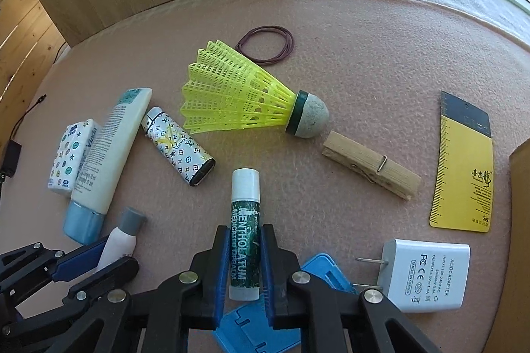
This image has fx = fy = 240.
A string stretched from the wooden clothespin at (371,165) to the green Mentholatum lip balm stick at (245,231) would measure 7.5 cm.
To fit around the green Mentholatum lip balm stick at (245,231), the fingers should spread 1.5 cm.
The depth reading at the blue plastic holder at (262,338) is 10.4 cm.
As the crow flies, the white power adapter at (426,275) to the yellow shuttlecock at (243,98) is 12.9 cm.
